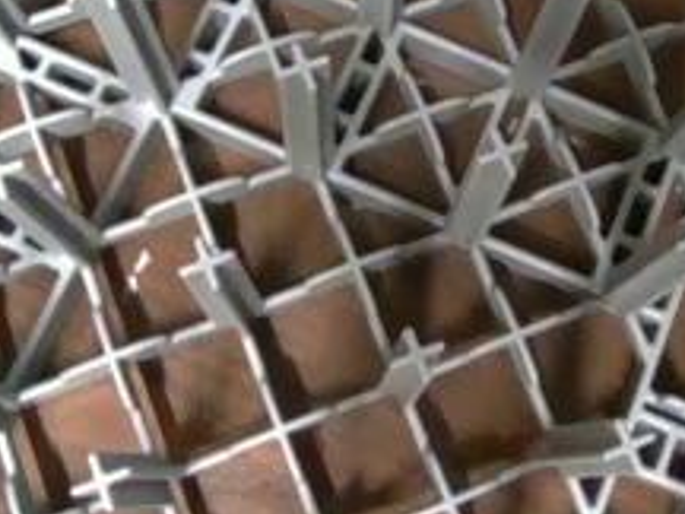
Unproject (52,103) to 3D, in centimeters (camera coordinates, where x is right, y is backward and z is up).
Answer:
(-9.3, -34.5, 5.0)

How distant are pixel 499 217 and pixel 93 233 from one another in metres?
0.126

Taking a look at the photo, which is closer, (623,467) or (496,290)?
(623,467)

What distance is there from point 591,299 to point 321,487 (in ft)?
0.339

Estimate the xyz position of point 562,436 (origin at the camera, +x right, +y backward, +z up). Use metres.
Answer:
(0.069, -0.315, -0.055)

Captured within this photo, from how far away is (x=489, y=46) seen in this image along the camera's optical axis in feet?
1.132

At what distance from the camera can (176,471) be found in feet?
1.048

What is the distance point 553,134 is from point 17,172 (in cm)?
16.3

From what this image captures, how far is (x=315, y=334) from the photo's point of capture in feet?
1.087

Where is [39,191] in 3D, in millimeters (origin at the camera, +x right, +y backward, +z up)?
(-85, -304, 19)

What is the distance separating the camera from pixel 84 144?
0.344 m

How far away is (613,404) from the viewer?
1.057 ft

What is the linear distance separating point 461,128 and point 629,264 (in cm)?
7.0

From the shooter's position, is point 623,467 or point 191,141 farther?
point 191,141

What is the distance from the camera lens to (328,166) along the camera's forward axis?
32.8 cm

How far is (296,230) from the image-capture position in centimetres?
33.7

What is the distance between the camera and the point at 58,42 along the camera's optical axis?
34.8 centimetres

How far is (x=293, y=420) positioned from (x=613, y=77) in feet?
0.510

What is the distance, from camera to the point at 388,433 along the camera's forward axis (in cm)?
32.5

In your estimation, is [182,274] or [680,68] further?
[680,68]

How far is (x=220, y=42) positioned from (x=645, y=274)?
15.4 centimetres
